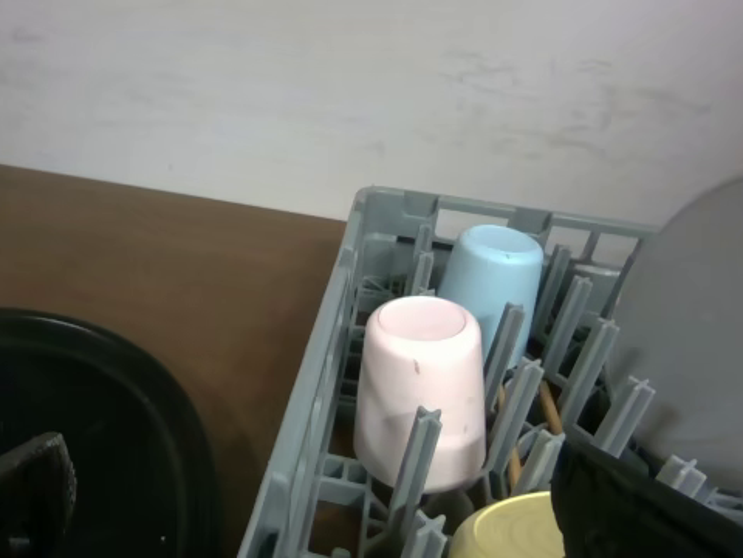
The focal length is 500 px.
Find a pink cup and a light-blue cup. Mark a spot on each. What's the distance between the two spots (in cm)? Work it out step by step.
Pink cup: at (423, 354), depth ≈ 23.6 cm
Light-blue cup: at (491, 278), depth ≈ 32.8 cm
Offset across the image ≈ 7.4 cm
Depth offset = 32.8 − 23.6 = 9.2 cm
Distance = √(offset across the image² + depth offset²) = √(7.4² + 9.2²) = 11.8 cm
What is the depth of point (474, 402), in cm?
25.3
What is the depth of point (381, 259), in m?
0.463
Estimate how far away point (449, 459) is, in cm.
25.5
